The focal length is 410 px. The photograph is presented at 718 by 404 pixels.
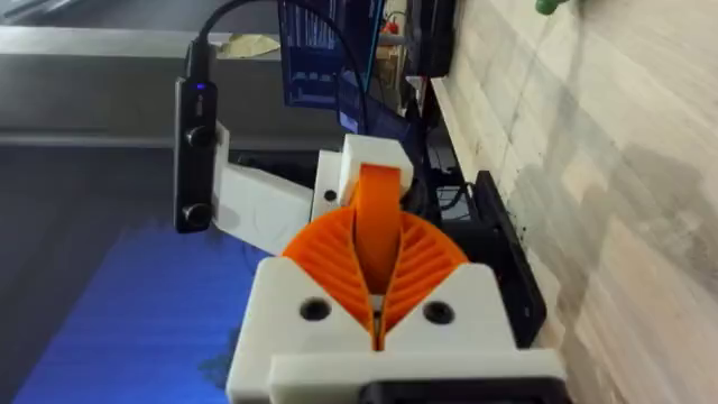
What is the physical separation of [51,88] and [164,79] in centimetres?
71.7

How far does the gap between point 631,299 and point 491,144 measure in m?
0.26

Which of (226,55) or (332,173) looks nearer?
(332,173)

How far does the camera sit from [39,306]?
2029 millimetres

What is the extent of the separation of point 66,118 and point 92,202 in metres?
0.66

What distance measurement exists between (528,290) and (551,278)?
0.03 m

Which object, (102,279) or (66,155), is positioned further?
(66,155)

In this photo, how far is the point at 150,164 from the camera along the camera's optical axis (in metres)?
2.85

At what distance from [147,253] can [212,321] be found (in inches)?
23.86

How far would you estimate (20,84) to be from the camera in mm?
2583

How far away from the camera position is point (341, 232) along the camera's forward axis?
164 mm

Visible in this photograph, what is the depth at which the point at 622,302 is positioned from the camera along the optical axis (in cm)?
24.6

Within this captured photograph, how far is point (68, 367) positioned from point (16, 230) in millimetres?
999

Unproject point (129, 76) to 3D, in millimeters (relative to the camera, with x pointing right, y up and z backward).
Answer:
(-1482, 755, -2591)

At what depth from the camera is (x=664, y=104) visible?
0.703 ft

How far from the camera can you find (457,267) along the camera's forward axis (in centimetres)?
14.6

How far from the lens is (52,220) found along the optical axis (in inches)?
95.23

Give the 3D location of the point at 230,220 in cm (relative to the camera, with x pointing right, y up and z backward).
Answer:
(-10.6, -2.0, -32.6)

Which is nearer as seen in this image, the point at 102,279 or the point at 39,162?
the point at 102,279

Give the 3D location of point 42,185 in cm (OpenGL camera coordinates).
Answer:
(-204.8, 6.5, -260.4)

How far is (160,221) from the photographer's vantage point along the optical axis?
8.207ft

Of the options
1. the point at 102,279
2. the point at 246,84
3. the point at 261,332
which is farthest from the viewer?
the point at 246,84

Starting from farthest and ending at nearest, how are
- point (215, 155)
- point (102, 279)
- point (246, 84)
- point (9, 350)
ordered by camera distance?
point (246, 84)
point (102, 279)
point (9, 350)
point (215, 155)
